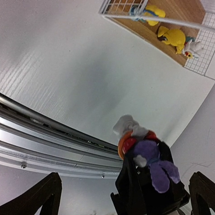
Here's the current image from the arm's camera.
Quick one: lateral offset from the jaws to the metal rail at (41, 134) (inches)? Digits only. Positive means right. -5.4
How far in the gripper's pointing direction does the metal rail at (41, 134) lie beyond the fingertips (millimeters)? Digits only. 116
